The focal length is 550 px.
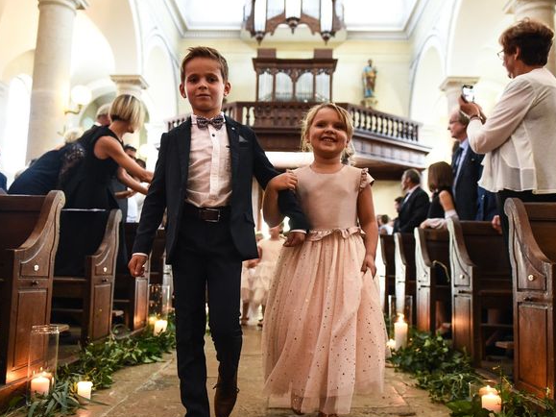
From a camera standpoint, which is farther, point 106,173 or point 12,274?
point 106,173

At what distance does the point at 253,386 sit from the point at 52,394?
3.84 ft

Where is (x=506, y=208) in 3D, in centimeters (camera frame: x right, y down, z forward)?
(123, 0, 300)

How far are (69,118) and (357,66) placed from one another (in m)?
9.09

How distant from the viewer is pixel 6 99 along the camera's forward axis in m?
13.6

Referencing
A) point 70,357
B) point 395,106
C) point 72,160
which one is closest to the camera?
point 70,357

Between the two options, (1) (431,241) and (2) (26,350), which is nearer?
(2) (26,350)

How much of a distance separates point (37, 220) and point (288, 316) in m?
1.63

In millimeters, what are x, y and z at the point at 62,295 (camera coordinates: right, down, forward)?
(-1504, 608, 3852)

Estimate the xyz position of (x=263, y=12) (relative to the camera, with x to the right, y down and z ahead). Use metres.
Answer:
(-0.41, -5.54, 15.70)

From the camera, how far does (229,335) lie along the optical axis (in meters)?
2.28

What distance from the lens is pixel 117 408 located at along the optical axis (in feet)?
9.05

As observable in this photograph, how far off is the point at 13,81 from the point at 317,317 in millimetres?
15361

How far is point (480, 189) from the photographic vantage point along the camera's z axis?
4559 millimetres

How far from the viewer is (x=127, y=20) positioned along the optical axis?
12.5 metres

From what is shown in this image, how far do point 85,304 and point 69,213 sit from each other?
30.9 inches

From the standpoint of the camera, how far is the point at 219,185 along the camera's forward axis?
235 cm

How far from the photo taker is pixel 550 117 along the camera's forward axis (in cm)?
303

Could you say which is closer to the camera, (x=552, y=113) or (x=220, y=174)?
(x=220, y=174)

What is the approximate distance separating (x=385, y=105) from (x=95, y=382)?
15.8m

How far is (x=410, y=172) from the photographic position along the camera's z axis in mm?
5956

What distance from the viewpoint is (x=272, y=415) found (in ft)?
8.83

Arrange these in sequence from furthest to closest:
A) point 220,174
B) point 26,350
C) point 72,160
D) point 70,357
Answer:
point 72,160 > point 70,357 > point 26,350 > point 220,174
